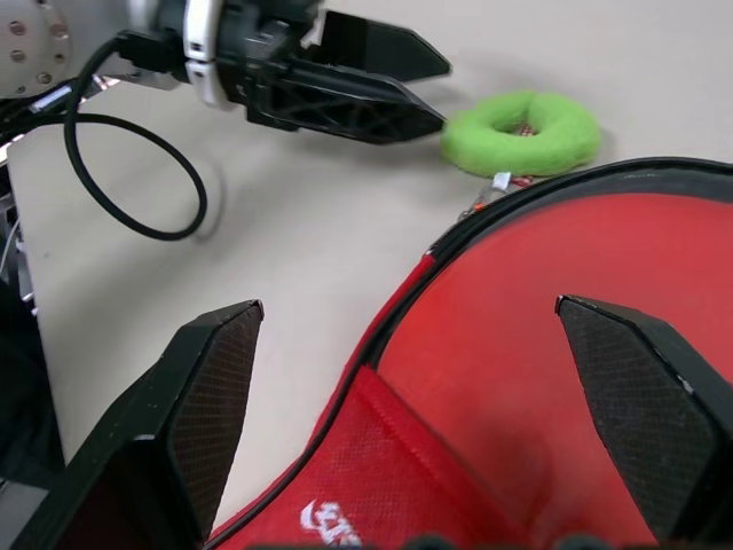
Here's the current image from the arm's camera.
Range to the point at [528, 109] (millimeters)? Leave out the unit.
239
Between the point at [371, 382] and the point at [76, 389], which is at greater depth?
point at [76, 389]
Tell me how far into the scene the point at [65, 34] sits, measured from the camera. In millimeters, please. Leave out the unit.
213
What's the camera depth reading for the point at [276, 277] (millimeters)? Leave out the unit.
231
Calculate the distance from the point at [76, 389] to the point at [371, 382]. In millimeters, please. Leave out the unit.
161
